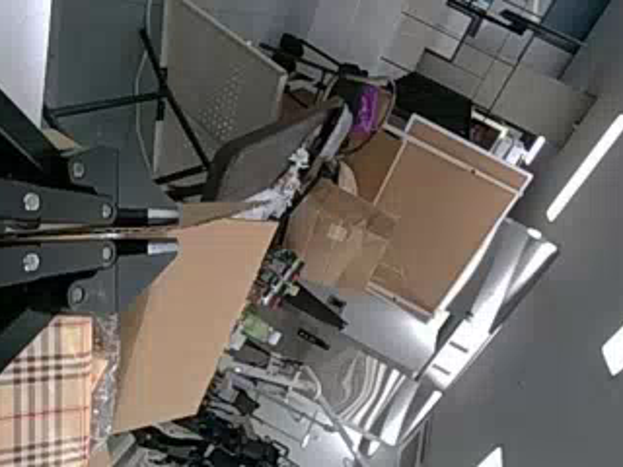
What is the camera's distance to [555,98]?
211.51 inches

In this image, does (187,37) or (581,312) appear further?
(581,312)

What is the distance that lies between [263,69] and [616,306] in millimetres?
2659

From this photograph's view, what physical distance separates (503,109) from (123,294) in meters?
6.013

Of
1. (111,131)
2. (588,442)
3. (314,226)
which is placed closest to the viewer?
(314,226)

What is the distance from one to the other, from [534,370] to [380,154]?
2.146m

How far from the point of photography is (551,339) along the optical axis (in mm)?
3170

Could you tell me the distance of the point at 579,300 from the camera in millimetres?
3022

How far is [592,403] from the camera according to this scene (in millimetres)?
2357

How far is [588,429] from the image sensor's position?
2309 mm

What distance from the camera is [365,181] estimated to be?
295.4cm

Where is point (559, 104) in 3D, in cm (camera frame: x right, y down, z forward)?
(332.7, -174.3, 535.0)

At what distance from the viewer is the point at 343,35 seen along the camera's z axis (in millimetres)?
2721

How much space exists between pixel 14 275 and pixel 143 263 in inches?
1.94

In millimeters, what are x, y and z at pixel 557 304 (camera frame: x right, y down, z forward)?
(2041, 590, 3320)

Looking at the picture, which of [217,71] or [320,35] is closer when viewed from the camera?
[217,71]

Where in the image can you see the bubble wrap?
(108, 374)

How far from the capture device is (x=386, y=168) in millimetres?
2878
